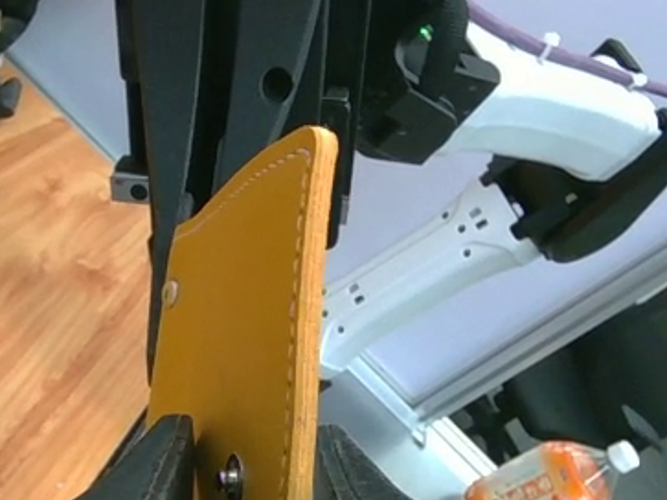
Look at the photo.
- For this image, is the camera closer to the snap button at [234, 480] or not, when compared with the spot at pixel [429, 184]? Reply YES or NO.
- YES.
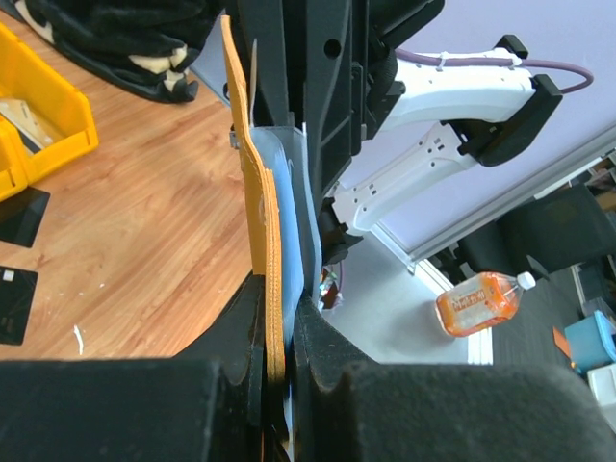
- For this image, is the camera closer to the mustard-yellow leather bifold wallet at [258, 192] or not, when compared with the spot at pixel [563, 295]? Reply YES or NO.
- YES.
